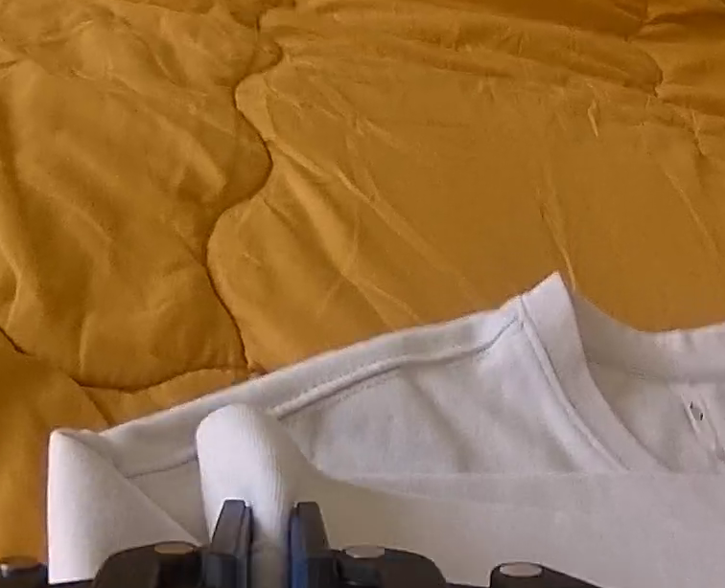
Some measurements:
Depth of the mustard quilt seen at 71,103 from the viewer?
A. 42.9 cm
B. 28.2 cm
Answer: B. 28.2 cm
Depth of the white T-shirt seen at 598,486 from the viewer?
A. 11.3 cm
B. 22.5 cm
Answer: B. 22.5 cm
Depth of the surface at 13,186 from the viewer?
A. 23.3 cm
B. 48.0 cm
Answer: A. 23.3 cm
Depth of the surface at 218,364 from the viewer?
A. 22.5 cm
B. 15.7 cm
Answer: A. 22.5 cm
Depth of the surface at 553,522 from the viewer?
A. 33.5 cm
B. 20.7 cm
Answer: B. 20.7 cm
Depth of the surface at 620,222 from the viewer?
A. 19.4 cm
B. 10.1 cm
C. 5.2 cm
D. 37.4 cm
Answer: D. 37.4 cm
